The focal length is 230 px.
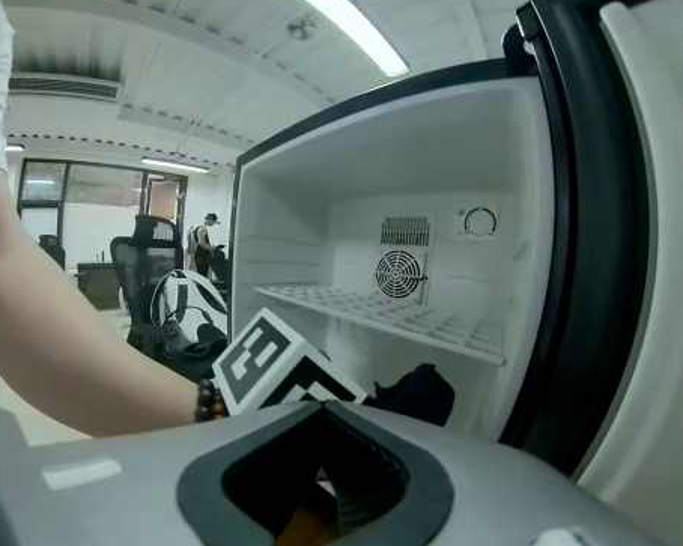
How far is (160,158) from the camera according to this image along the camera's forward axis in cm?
332.1

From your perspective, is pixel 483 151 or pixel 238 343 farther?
pixel 483 151

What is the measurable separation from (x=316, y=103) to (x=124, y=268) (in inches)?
101.13

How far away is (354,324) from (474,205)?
0.990ft

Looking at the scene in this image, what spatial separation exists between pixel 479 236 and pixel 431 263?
8.4 cm

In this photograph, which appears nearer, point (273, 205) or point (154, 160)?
point (273, 205)

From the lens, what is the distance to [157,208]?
3.61 m

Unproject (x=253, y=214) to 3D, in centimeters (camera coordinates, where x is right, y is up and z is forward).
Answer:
(-14.4, 9.9, 35.5)

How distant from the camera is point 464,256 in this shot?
12.69 inches

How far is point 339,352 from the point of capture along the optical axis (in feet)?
1.55

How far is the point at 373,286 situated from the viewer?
0.42 metres

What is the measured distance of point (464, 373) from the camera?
1.026ft

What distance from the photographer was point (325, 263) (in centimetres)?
48.9

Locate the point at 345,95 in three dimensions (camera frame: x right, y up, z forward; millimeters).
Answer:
(73, 2096, 2338)

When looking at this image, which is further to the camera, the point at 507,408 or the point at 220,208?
the point at 220,208

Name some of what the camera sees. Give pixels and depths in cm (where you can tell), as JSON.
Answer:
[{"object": "fan grille", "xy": [399, 274], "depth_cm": 38.0}, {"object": "shelf", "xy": [381, 316]}, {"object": "cloth", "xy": [417, 394]}]

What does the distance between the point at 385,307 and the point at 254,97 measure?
3180 millimetres

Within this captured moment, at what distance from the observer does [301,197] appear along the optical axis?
0.42 meters
